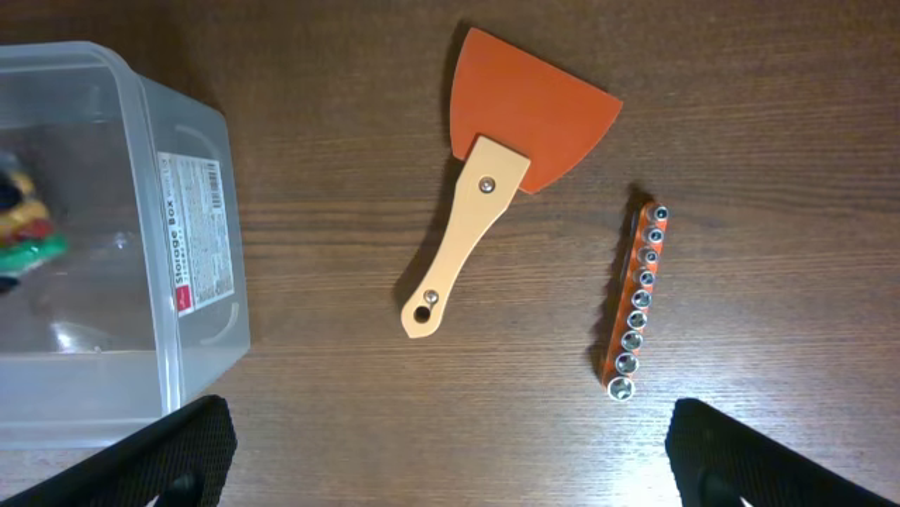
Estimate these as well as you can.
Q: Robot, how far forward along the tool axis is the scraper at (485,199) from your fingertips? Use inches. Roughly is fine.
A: about 7 inches
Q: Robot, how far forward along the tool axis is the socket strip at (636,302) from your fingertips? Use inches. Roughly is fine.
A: about 6 inches
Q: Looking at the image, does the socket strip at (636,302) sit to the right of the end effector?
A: yes
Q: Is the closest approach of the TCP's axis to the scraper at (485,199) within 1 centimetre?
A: no
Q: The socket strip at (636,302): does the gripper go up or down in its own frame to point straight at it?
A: down
